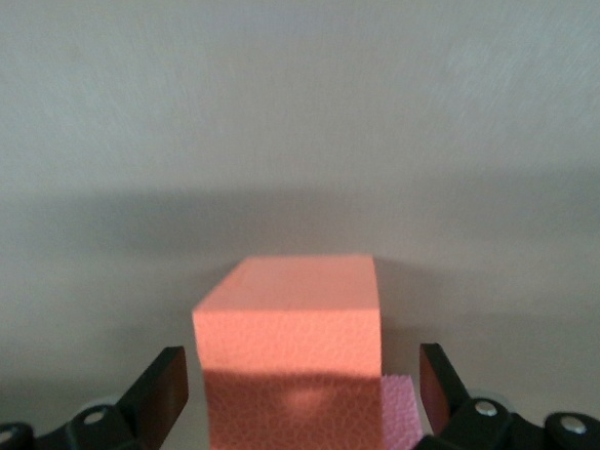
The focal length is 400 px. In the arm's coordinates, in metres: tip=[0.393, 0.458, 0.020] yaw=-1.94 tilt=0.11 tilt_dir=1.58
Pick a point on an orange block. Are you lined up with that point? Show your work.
Orange block: at (288, 359)
Where the gripper would land: (304, 350)
Error right in the image ≈ 0.001 m
Error up in the image ≈ 0.017 m (measured in the arm's xy plane; from this camera angle, the point appears below the landing spot)
Image right, in the arm's axes = (cos(yaw), sin(yaw)) = (cos(-1.94), sin(-1.94)) = (-0.361, -0.933)
Image up, in the arm's axes = (-sin(yaw), cos(yaw)) = (0.933, -0.361)
Move = error right · image right + error up · image up = 0.001 · (-0.361, -0.933) + 0.017 · (0.933, -0.361) = (0.016, -0.007) m
New position = tip + move = (0.393, 0.458) + (0.016, -0.007) = (0.409, 0.451) m
Length of the move = √(0.016² + (-0.007)²) = 0.017 m
Lined up (within 0.02 m)? 0.017 < 0.02, so yes
